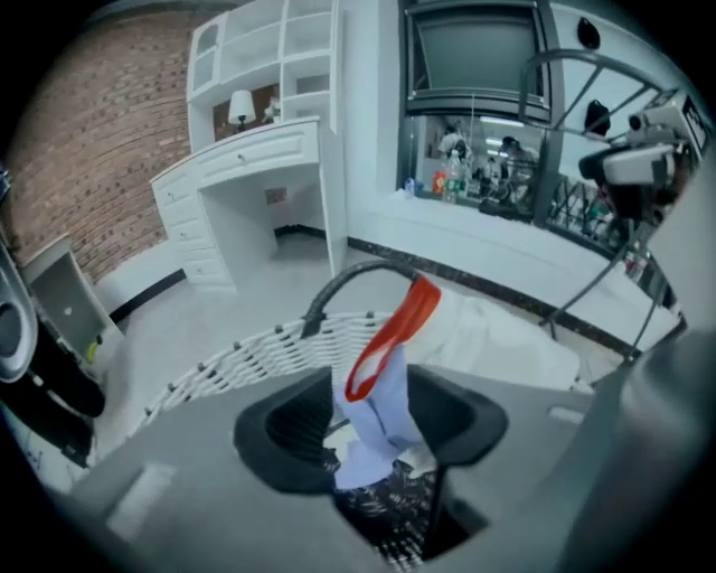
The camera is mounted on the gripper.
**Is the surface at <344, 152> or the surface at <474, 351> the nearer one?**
the surface at <474, 351>

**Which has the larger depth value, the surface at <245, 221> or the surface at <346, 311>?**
the surface at <245, 221>

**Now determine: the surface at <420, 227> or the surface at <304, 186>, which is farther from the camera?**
the surface at <304, 186>

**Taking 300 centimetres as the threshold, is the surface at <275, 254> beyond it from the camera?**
no

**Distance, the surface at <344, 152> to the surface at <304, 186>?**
56.4 centimetres

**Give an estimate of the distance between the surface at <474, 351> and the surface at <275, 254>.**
140.9 centimetres

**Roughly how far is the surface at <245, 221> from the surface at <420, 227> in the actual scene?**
104.8 centimetres

